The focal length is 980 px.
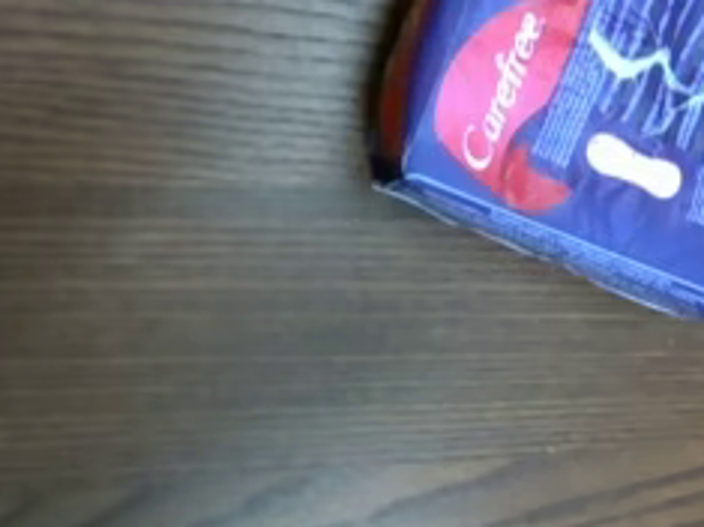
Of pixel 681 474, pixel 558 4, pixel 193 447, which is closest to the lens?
pixel 558 4

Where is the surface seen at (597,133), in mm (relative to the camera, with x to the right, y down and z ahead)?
(65, -35, 253)

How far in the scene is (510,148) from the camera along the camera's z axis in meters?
0.251

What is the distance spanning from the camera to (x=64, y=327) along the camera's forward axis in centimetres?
30.2

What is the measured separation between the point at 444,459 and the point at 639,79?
0.143 m

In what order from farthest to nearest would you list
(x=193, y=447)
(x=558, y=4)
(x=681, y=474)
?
(x=681, y=474), (x=193, y=447), (x=558, y=4)

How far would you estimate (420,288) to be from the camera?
314 millimetres

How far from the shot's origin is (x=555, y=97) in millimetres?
250

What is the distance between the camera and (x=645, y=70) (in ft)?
0.820

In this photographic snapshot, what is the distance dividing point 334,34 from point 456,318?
0.313 ft

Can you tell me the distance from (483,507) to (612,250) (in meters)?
0.114

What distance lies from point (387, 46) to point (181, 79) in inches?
2.37

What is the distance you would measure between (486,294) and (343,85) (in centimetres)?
8.0

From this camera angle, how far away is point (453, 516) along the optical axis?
1.076 feet

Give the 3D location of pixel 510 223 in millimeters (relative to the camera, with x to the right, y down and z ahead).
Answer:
(43, -11, 258)

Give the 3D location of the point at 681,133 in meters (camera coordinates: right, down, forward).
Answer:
(0.090, -0.036, 0.257)

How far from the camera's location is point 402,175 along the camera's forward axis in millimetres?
251

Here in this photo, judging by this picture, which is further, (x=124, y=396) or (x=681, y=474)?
(x=681, y=474)

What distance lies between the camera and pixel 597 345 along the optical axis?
1.067 ft

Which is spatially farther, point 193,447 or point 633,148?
point 193,447

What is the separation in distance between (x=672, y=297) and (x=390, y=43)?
0.114 meters

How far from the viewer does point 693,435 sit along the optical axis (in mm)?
336

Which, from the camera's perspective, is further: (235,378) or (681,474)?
(681,474)
